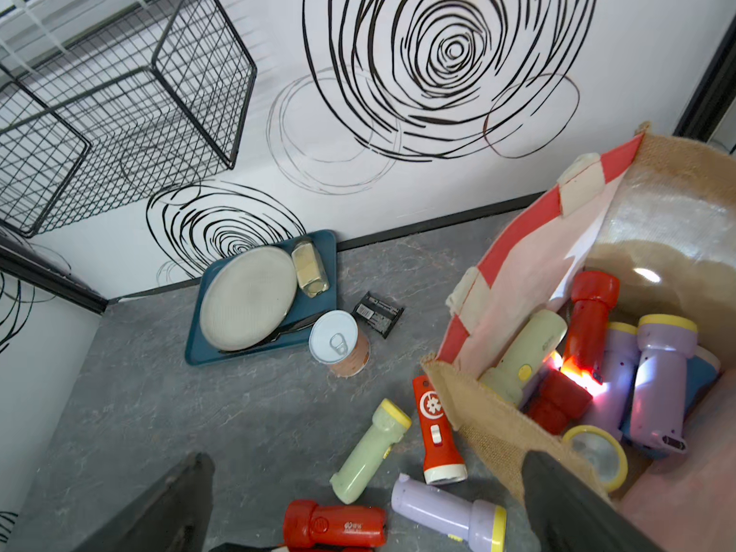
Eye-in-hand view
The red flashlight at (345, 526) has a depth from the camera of 36 cm.
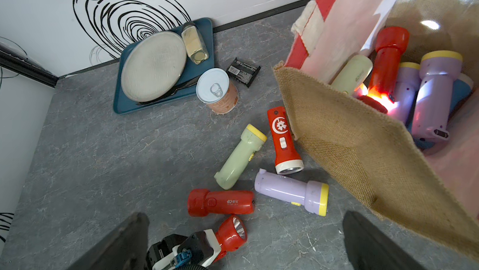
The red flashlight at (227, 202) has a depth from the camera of 35 cm.
